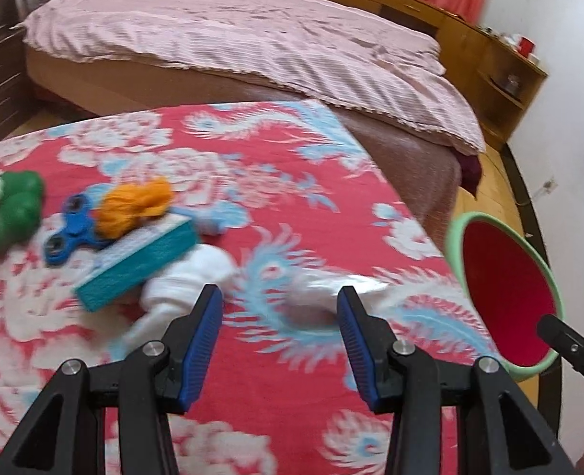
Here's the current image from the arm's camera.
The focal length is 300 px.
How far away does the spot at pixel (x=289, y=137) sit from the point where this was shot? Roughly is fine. ~34 centimetres
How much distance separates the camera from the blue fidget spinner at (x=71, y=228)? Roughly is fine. ~19 centimetres
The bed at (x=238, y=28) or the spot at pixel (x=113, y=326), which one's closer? The spot at pixel (x=113, y=326)
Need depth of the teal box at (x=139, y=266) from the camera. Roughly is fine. ~16 centimetres
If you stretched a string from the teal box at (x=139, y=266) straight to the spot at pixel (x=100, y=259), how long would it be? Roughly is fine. ~3 centimetres
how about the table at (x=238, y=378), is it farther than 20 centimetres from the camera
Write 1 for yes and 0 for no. 0
